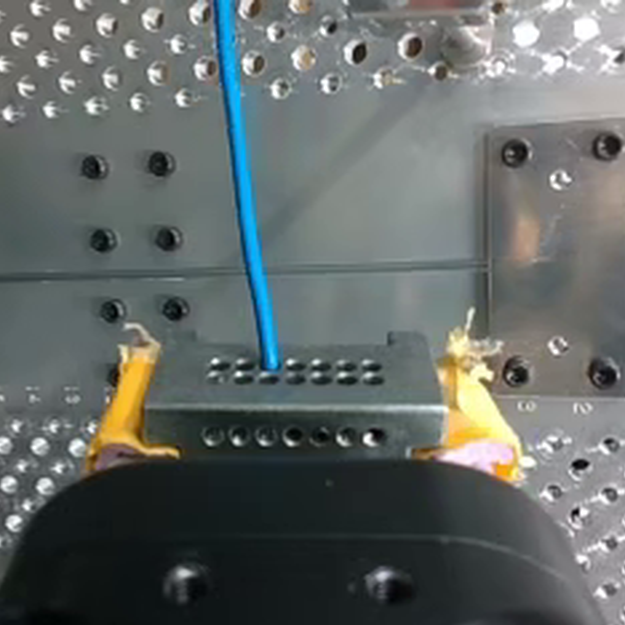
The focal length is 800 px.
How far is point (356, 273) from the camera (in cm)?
31.8
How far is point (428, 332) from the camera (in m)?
0.315
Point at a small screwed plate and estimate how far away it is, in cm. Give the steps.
Position in the image: (562, 252)
Opposite edges: (553, 393), (561, 123)
Size in the image = √((561 - 553)² + (393 - 123)²) = 270 px
Real size ≈ 9.8 cm
Distance = focal length × real size / size in the image = 800 × 9.8 / 270 = 29.0 cm
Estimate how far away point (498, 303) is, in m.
0.303
